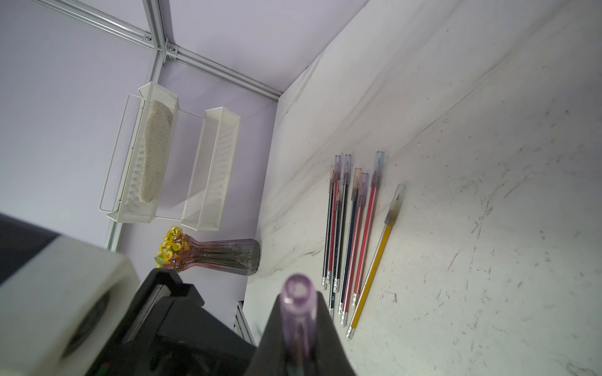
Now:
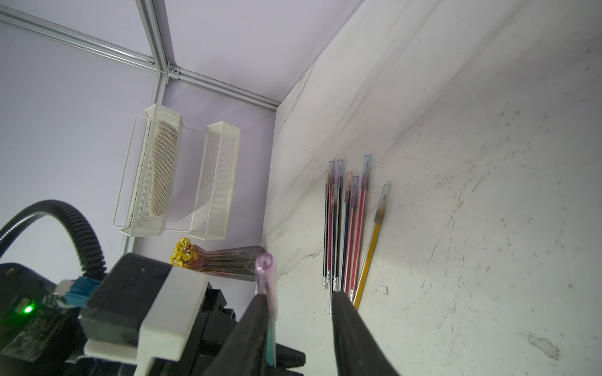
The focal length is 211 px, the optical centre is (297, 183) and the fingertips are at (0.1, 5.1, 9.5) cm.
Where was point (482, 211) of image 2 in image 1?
[515, 221]
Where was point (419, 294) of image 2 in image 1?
[433, 305]
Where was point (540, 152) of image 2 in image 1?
[593, 159]
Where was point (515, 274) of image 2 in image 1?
[554, 294]
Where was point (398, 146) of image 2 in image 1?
[417, 143]
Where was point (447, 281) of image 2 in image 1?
[468, 294]
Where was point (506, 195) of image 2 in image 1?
[547, 204]
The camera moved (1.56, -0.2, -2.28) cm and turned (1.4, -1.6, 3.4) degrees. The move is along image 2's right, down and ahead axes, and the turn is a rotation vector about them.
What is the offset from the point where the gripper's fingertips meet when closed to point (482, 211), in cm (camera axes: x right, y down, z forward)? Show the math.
Same point in image 1: (515, 221)
Lens distortion: small
Corrected for the turn = (515, 221) rotated by (-1.4, 1.6, -3.4) degrees = (531, 214)
Parallax in x = 531 - 482 = 49 px
Pixels from centre = 531 - 297 = 234 px
Depth = (focal length · move right - pixels from centre · move ahead) / parallax = (211 · 1.56 - 234 · (-2.28)) / 49 = (329.16 - (-533.52)) / 49 = 862.68 / 49 = 17.6 cm
Right of the camera ≈ 15.5 cm
Down from the camera ≈ 2.2 cm
Offset = (right, down, depth) - fingertips = (15.5, 2.2, 17.6) - (0.1, 5.1, 9.5) = (15.4, -2.9, 8.1) cm
Would the fingertips close on that exact spot? no
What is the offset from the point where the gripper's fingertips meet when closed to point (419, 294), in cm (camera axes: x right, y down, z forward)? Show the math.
Same point in image 1: (433, 305)
Lens distortion: small
Corrected for the turn = (433, 305) rotated by (-1.4, 1.6, -3.4) degrees = (451, 306)
Parallax in x = 451 - 419 = 32 px
Pixels from centre = 451 - 297 = 154 px
Depth = (focal length · move right - pixels from centre · move ahead) / parallax = (211 · 1.56 - 154 · (-2.28)) / 32 = (329.16 - (-351.12)) / 32 = 680.28 / 32 = 21.3 cm
Right of the camera ≈ 12.4 cm
Down from the camera ≈ 10.4 cm
Offset = (right, down, depth) - fingertips = (12.4, 10.4, 21.3) - (0.1, 5.1, 9.5) = (12.3, 5.3, 11.8) cm
Would the fingertips close on that exact spot? no
